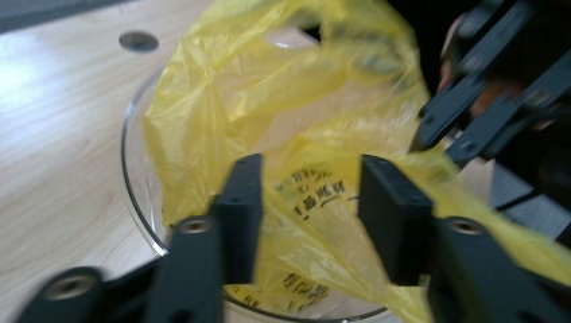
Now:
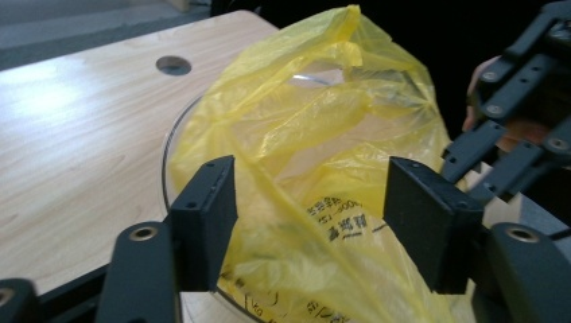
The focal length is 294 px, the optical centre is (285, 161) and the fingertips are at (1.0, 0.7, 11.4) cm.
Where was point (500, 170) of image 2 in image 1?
[478, 128]
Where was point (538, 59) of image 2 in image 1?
[517, 8]
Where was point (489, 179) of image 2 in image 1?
[468, 138]
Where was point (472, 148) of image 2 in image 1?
[450, 107]
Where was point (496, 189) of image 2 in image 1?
[475, 147]
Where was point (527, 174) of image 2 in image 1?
[504, 132]
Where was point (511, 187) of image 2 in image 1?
[489, 145]
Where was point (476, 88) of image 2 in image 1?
[451, 46]
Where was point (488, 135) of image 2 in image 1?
[466, 93]
